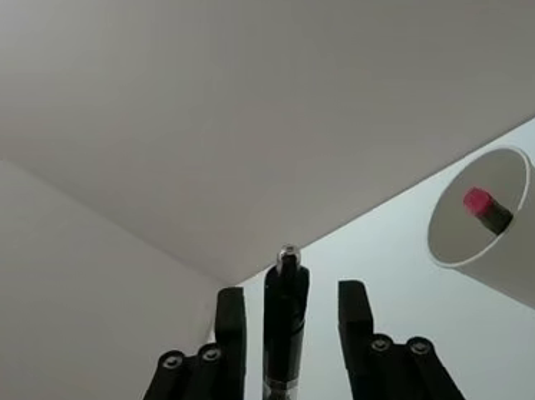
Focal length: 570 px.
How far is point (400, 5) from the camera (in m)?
0.51
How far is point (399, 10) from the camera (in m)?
0.52
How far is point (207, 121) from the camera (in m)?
0.72
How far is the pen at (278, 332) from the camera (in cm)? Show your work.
Physical size ≈ 1.1 cm
Edge pixels: (264, 332), (302, 333)
Apparent size = sqrt((302 - 264)^2 + (333 - 332)^2) = 38 px
Depth = focal length * physical size / apparent size = 570 * 1.1 / 38 = 16.5 cm
